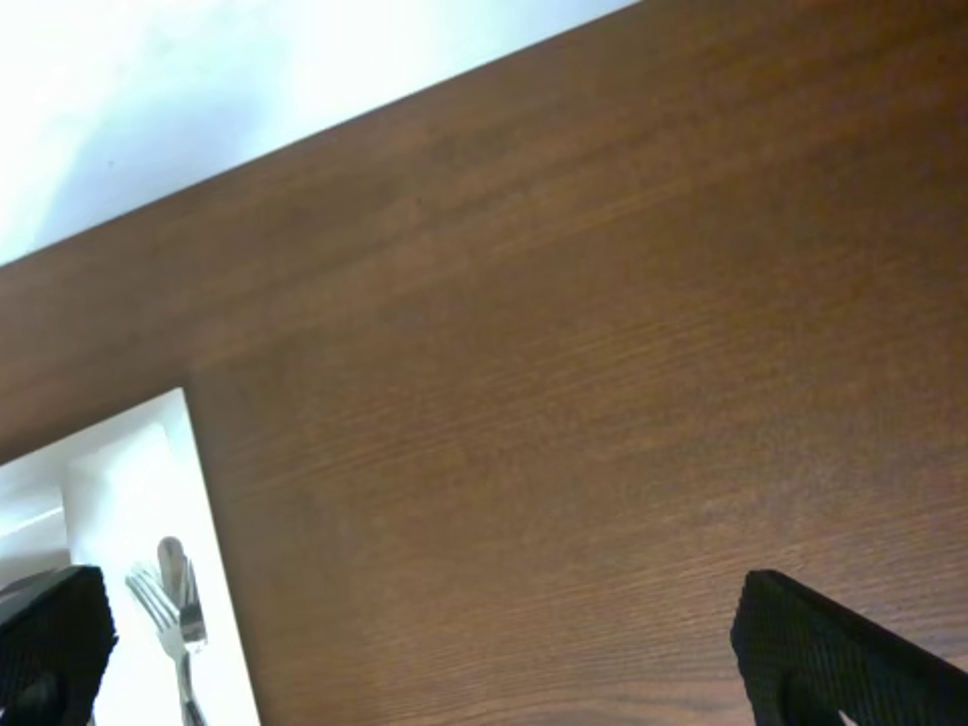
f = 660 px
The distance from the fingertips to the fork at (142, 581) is 37.7 cm.
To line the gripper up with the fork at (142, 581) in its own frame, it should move 17.5 cm to the left and 22.8 cm down.
